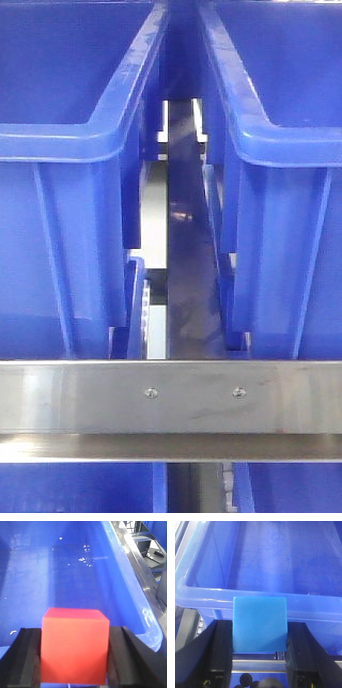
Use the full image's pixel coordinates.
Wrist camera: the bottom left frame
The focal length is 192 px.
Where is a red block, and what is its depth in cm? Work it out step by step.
Location: (75, 645)
Edge pixels: (41, 644), (108, 647)
Apparent size = √((108 - 41)² + (647 - 644)²) = 67 px
Physical size ≈ 3.3 cm
Depth = focal length · physical size / apparent size = 192 · 3.3 / 67 = 9.5 cm
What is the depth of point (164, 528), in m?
0.909
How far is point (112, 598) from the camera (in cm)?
34.3
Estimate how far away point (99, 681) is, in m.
0.101
